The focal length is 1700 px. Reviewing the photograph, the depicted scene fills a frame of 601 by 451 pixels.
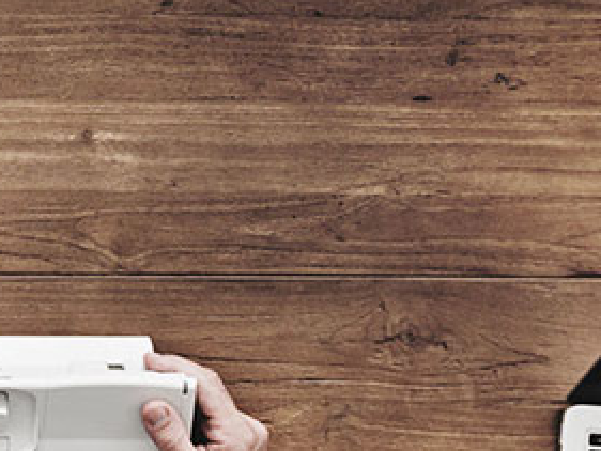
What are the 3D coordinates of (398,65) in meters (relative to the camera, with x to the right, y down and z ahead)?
(0.10, -0.17, 1.88)

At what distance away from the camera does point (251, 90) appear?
1.84m

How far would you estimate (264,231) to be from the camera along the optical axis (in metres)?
1.85

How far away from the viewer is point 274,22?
1.84m

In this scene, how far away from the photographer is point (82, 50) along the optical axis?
178 centimetres

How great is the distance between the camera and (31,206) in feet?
5.85

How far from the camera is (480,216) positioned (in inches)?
75.4

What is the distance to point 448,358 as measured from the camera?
1917mm

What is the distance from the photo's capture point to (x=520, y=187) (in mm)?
1923

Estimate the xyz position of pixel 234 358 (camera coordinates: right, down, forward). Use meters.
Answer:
(-0.07, 0.14, 1.85)

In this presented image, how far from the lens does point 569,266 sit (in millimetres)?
1942

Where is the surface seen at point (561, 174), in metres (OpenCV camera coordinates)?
(0.26, -0.06, 1.93)
